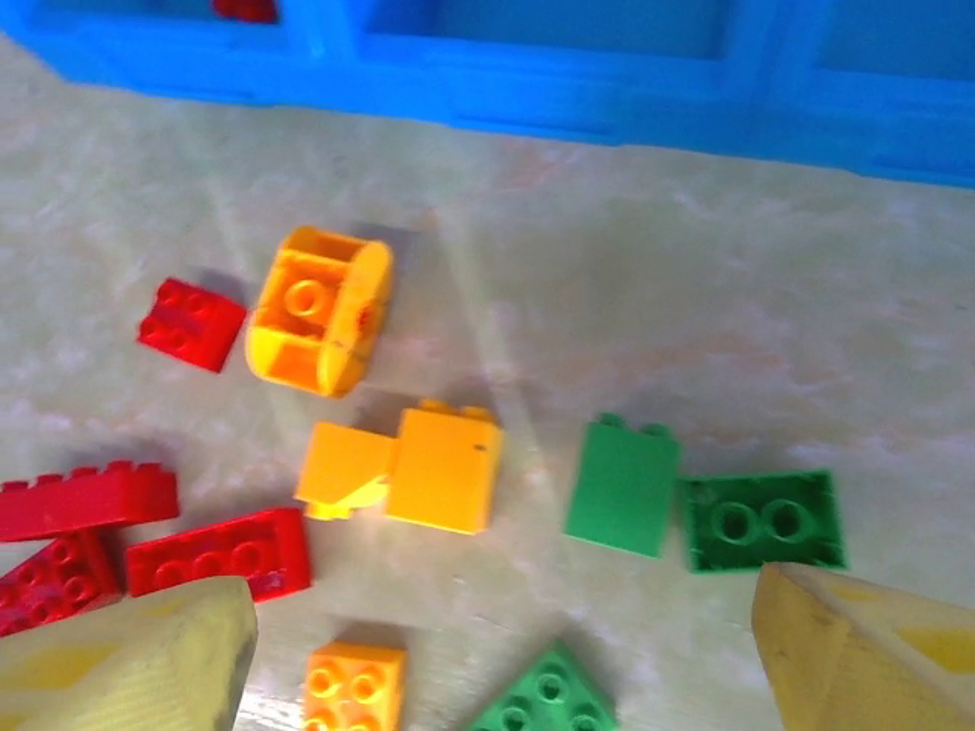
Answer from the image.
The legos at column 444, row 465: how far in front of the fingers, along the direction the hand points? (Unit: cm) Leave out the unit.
10.2
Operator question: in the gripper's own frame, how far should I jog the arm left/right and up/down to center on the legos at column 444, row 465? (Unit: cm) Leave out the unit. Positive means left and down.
[1.8, 4.4]
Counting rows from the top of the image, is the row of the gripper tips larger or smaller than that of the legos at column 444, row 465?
larger
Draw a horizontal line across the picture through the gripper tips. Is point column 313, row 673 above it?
no
